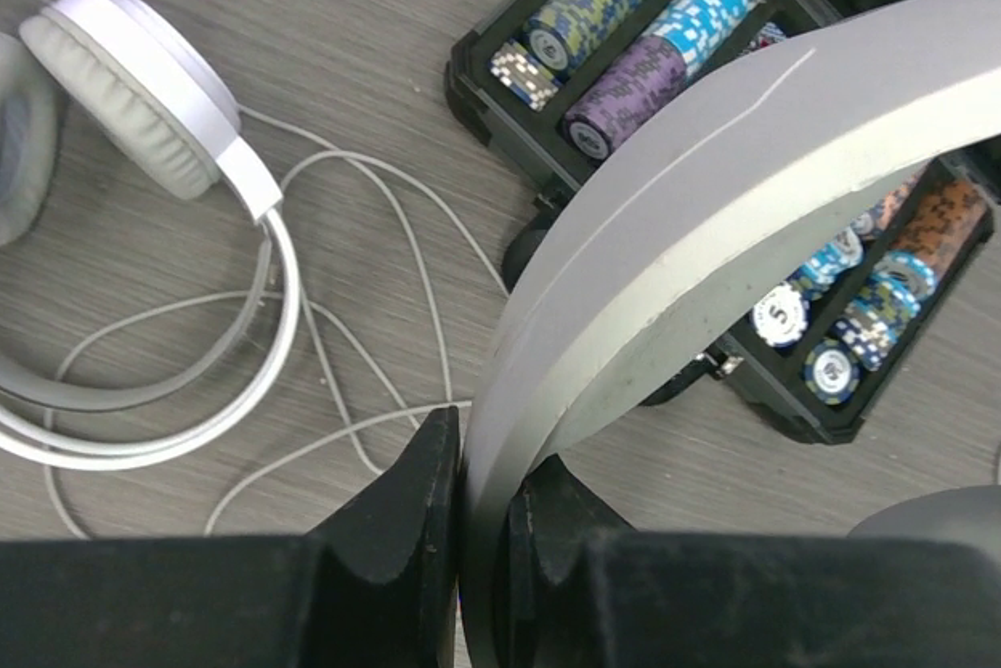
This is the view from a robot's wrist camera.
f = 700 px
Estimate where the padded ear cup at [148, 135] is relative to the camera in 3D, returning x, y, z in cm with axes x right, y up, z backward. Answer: (-15.1, 9.4, -30.4)
